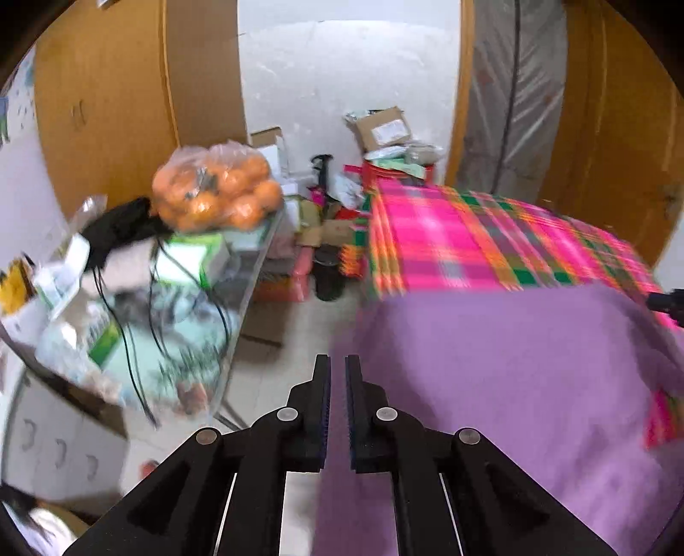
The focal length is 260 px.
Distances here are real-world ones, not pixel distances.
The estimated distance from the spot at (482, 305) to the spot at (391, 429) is 20 centimeters.
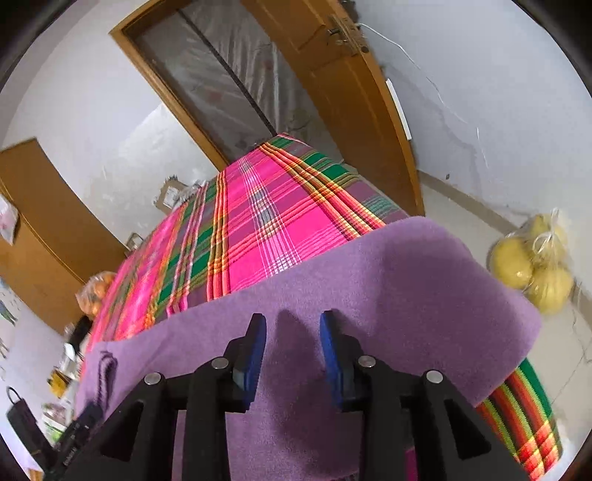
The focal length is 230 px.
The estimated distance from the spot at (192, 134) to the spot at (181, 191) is 37 centimeters.
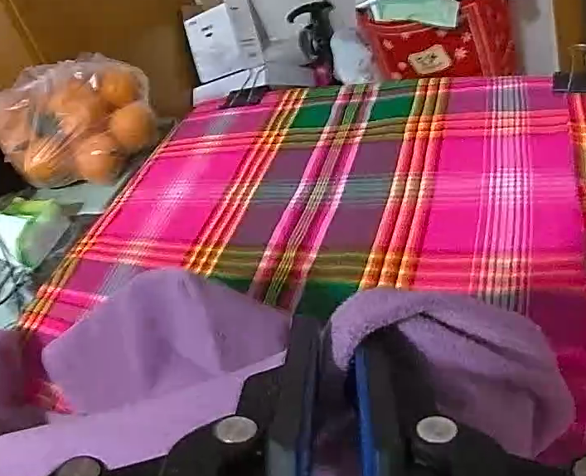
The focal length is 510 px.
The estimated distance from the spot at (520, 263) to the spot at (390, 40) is 73 centimeters.
